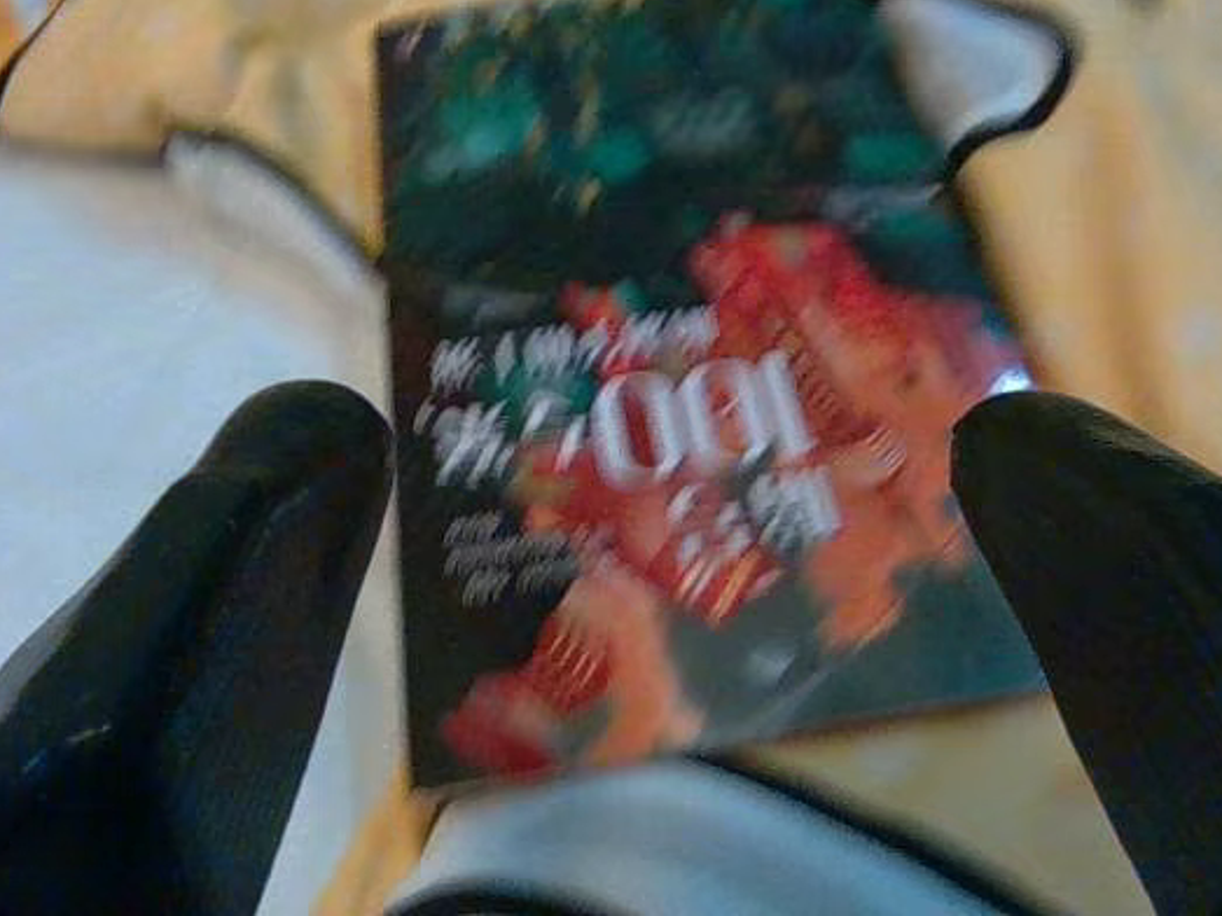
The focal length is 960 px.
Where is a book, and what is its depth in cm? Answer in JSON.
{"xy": [697, 321], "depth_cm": 21.8}
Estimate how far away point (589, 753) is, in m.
0.172
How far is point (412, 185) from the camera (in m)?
0.251
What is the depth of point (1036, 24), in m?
0.238
